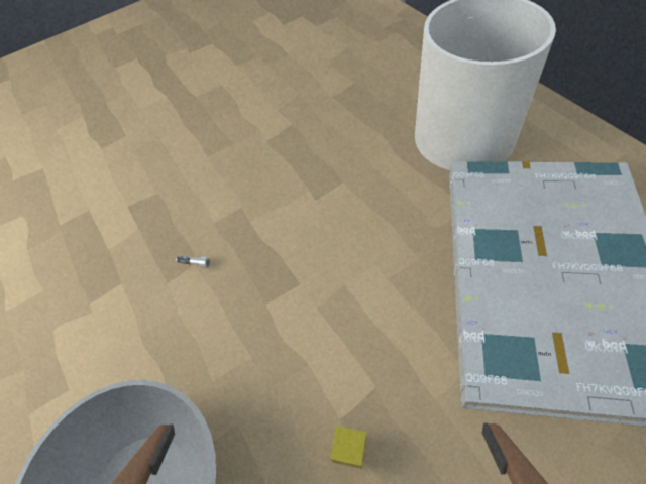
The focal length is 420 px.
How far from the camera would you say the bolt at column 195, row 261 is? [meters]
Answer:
~0.332 m.
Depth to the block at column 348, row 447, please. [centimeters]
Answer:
~23.8 cm.
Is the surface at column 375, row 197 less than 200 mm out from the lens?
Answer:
No.
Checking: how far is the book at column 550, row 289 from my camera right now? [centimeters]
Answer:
~27.5 cm.
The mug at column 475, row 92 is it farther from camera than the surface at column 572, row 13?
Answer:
No.
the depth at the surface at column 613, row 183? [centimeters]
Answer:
~31.5 cm.
